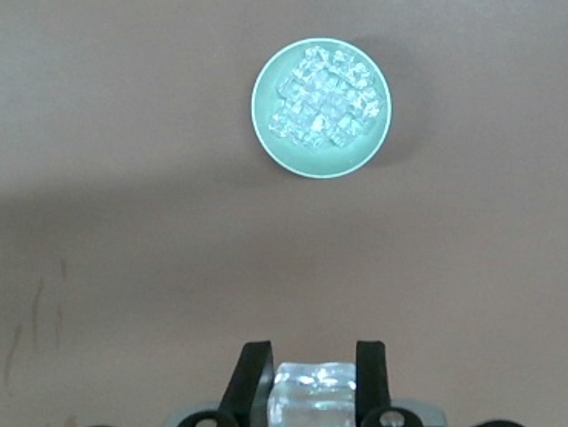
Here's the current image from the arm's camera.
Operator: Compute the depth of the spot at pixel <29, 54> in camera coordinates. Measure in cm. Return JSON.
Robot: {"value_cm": 65.0}
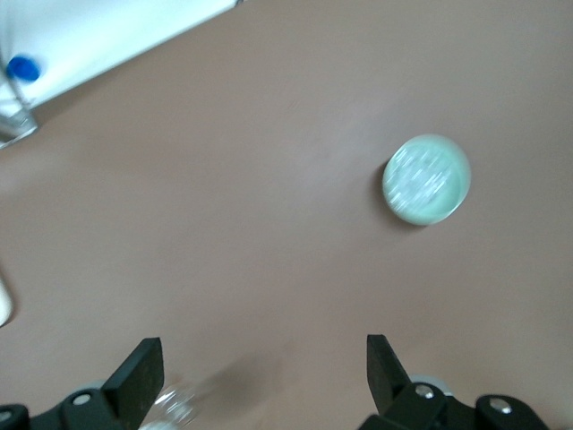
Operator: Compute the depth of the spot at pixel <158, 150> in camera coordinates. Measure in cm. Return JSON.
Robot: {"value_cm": 58.7}
